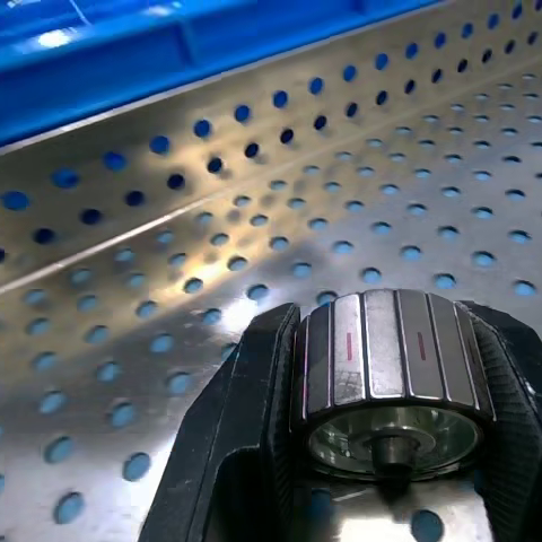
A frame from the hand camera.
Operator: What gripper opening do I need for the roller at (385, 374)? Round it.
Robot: 3 cm.
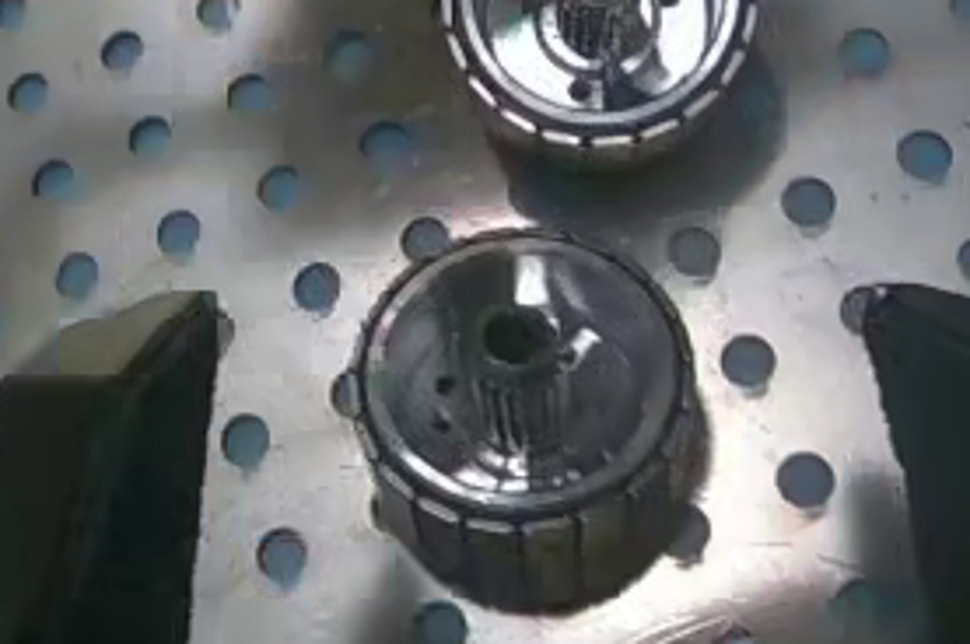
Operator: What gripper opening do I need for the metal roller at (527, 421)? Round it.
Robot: 4 cm.
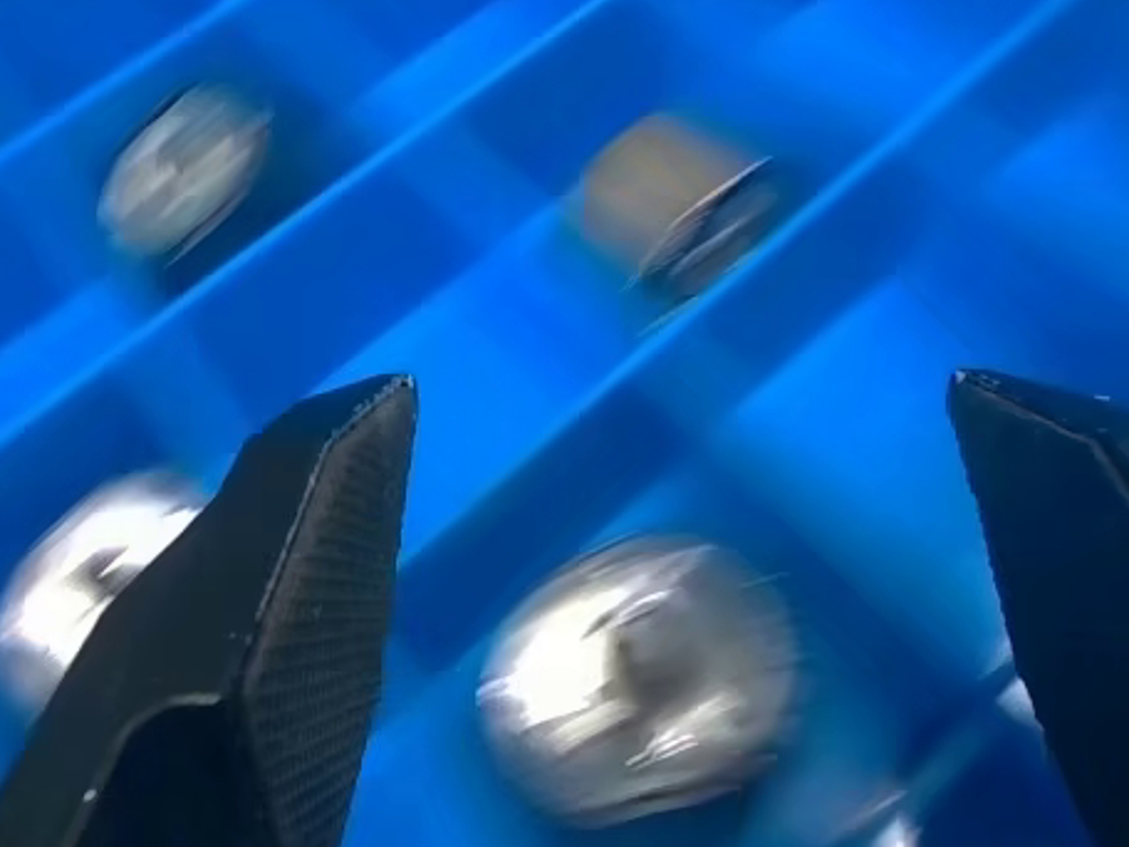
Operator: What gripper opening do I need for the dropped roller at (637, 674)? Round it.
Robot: 4 cm.
